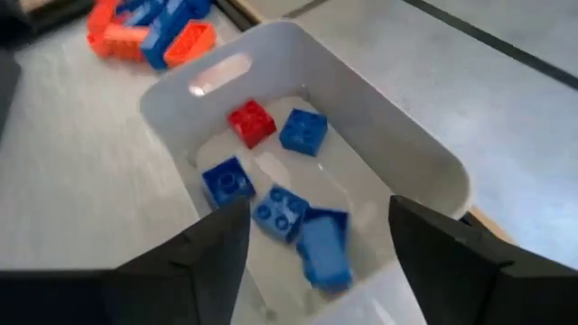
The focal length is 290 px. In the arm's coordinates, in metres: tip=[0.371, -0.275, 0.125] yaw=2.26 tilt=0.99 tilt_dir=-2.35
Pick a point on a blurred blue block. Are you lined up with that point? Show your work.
Blurred blue block: pixel (322, 252)
Going straight down, the gripper lands at: (328, 274)
Error right in the image: about -0.002 m
Error up in the image: about 0.013 m
Image right, in the arm's axes = (cos(yaw), sin(yaw)) = (cos(2.26), sin(2.26)) = (-0.636, 0.772)
Image up, in the arm's axes = (-sin(yaw), cos(yaw)) = (-0.772, -0.636)
Move = error right * image right + error up * image up = -0.002 * (-0.636, 0.772) + 0.013 * (-0.772, -0.636) = (-0.009, -0.010) m
Goal = tip + move = (0.371, -0.275) + (-0.009, -0.010) = (0.362, -0.285) m
Distance to move = sqrt((-0.009)^2 + (-0.010)^2) = 0.013 m
Lined up (within 0.02 m)? 0.013 < 0.02, so yes
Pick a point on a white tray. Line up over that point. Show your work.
White tray: pixel (379, 99)
Going straight down, the gripper lands at: (328, 274)
Error right in the image: about 0.041 m
Error up in the image: about 0.088 m
Image right, in the arm's axes = (cos(yaw), sin(yaw)) = (cos(2.26), sin(2.26)) = (-0.636, 0.772)
Image up, in the arm's axes = (-sin(yaw), cos(yaw)) = (-0.772, -0.636)
Move = error right * image right + error up * image up = 0.041 * (-0.636, 0.772) + 0.088 * (-0.772, -0.636) = (-0.094, -0.024) m
Goal = tip + move = (0.371, -0.275) + (-0.094, -0.024) = (0.277, -0.299) m
Distance to move = sqrt((-0.094)^2 + (-0.024)^2) = 0.097 m
Lined up already (within 0.02 m)? 0.097 >= 0.02, so no
